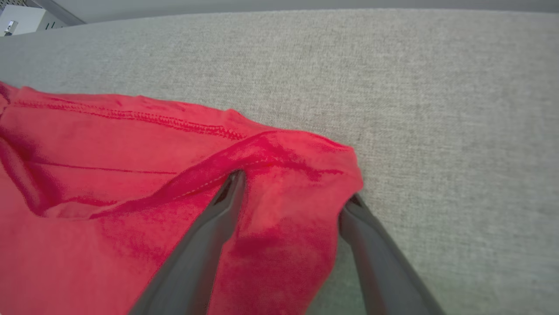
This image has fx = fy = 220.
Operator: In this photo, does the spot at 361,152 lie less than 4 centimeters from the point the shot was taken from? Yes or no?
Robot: No.
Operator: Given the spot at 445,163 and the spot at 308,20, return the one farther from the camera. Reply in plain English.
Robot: Between the spot at 445,163 and the spot at 308,20, the object deeper in the scene is the spot at 308,20.
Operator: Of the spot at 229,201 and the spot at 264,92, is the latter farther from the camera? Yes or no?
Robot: Yes.
